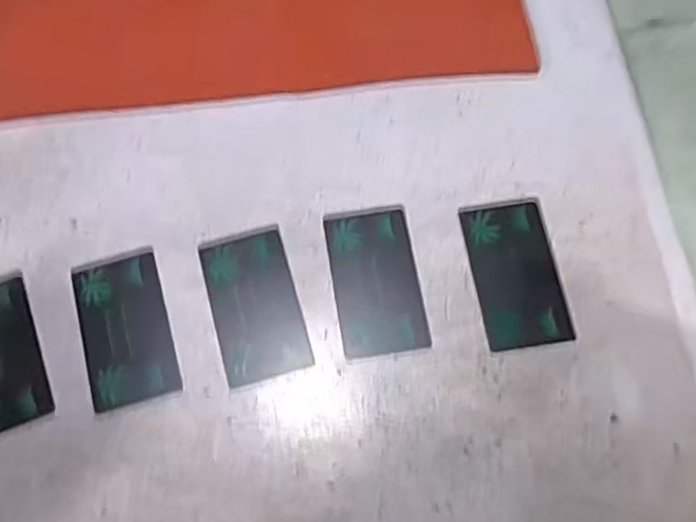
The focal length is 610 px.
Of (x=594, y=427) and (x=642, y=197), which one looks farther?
(x=642, y=197)

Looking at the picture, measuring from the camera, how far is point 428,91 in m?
0.390

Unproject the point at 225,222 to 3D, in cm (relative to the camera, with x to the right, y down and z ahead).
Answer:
(-7.4, -2.4, 36.2)

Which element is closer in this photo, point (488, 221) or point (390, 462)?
point (390, 462)

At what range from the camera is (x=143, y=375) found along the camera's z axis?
0.335 metres

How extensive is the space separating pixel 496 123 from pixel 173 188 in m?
0.206

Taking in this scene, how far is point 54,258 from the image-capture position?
35.3cm

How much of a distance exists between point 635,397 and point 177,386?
24.7 cm

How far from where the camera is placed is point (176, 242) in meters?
0.356

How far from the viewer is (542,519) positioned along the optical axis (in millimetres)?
318

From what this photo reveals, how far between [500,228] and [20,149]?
0.300m

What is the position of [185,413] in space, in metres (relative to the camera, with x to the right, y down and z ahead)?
(-0.089, 0.083, 0.330)

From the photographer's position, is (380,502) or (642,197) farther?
(642,197)

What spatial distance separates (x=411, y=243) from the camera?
0.360 m

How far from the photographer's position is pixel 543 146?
0.379m

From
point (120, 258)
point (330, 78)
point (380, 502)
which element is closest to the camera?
point (380, 502)

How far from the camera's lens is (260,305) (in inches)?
13.77

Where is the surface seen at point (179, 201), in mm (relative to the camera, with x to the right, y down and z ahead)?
(-103, -36, 365)

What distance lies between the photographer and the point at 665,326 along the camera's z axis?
35.1 centimetres

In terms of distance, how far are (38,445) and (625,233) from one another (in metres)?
0.351

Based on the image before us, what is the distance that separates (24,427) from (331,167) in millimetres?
227

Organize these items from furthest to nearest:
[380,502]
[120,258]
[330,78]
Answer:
[330,78] → [120,258] → [380,502]

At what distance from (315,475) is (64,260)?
0.190 m
